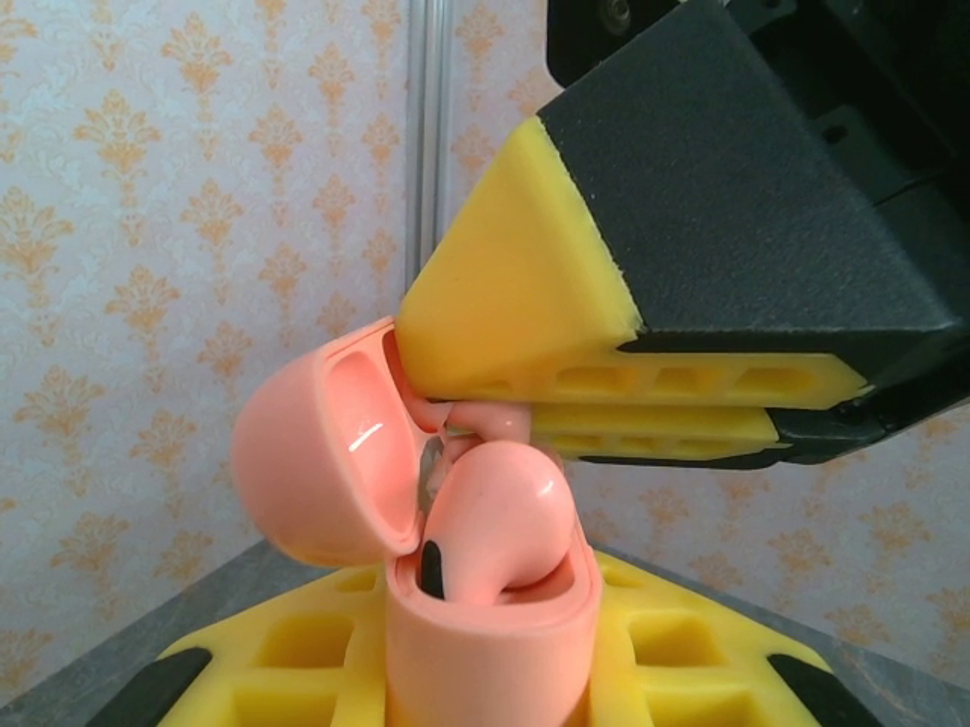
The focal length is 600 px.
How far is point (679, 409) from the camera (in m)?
0.099
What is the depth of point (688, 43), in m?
0.079
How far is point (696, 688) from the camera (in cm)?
5.5
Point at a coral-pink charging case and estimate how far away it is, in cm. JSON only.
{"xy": [328, 438], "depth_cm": 4.7}
